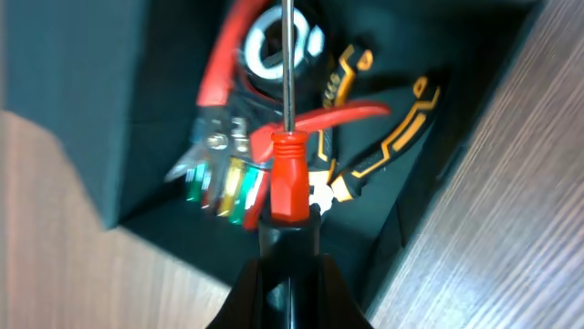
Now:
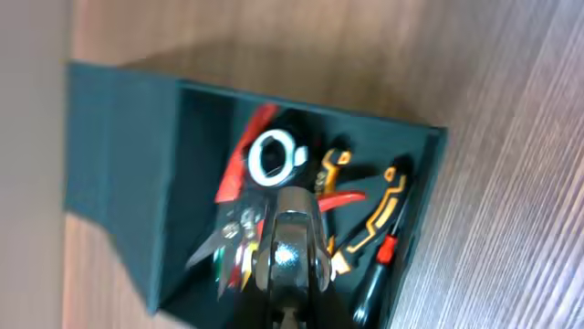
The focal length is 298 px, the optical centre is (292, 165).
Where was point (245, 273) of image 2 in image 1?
[226, 197]
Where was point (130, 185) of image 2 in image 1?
[87, 70]
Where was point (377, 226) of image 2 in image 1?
[394, 148]
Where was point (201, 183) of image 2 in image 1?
[180, 74]
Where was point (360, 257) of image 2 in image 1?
[364, 186]
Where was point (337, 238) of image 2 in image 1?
[339, 162]
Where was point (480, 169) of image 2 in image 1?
[528, 91]
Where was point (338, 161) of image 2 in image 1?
[359, 63]
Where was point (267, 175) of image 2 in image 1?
[270, 65]
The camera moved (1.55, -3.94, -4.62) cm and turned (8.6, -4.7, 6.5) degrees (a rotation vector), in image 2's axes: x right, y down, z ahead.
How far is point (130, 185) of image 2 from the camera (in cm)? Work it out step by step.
Same point in image 1: (87, 70)
Lens distortion: small
Corrected for the turn = (87, 70) rotated by (-8.6, 4.7, -6.5) degrees = (120, 141)
Shift in y = 141 - 185 = -44 px
Pixels from centre = 141 - 165 = -24 px
Depth = (focal length * move down - pixels from centre * move ahead) / shift = (298 * (-3.94) - (-24) * (-4.62)) / (-44) = (-1174.12 - 110.88) / (-44) = -1285 / (-44) = 29.2 cm
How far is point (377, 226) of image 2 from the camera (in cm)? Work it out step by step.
Same point in image 1: (394, 148)
Lens distortion: small
Corrected for the turn = (394, 148) rotated by (-8.6, 4.7, -6.5) degrees = (422, 180)
Shift in y = 180 - 226 = -46 px
Pixels from centre = 180 - 165 = 15 px
Depth = (focal length * move down - pixels from centre * move ahead) / shift = (298 * (-3.94) - 15 * (-4.62)) / (-46) = (-1174.12 - (-69.3)) / (-46) = -1104.82 / (-46) = 24.0 cm
